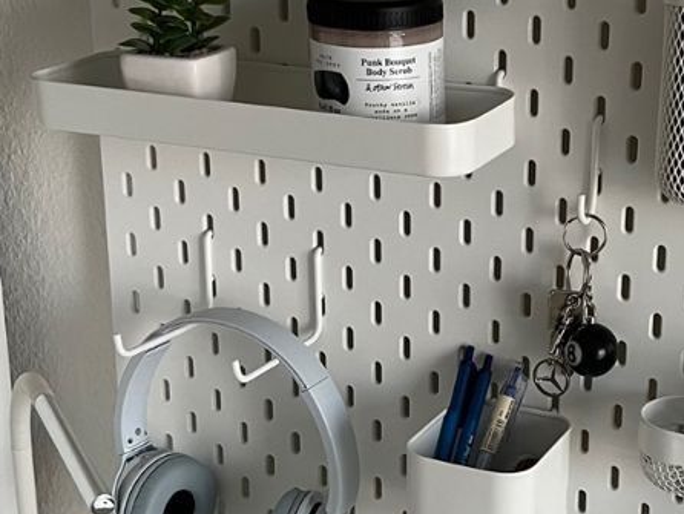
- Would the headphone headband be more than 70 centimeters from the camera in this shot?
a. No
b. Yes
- b. Yes
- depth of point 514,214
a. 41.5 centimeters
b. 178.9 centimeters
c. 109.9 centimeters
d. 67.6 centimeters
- c. 109.9 centimeters
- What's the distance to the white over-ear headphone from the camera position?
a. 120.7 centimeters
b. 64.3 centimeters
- a. 120.7 centimeters
